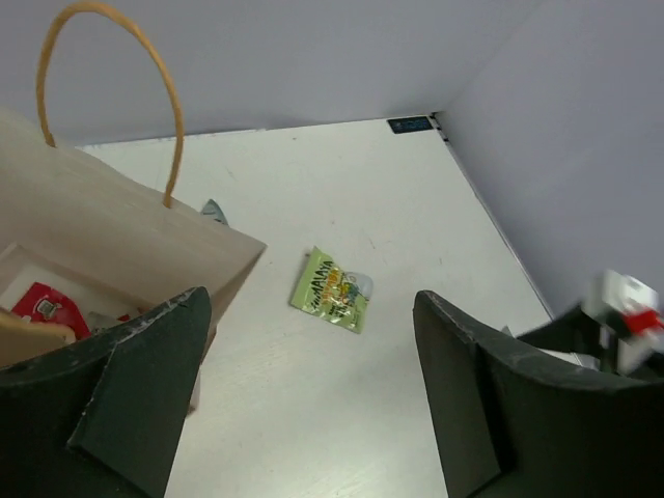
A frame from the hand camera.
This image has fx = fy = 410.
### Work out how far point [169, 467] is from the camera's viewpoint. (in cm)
11.6 centimeters

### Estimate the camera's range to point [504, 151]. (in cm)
76.2 centimeters

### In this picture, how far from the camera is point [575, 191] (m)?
0.676 meters

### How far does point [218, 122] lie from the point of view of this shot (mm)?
597 millimeters

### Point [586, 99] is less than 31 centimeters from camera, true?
no

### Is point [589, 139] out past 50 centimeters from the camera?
yes

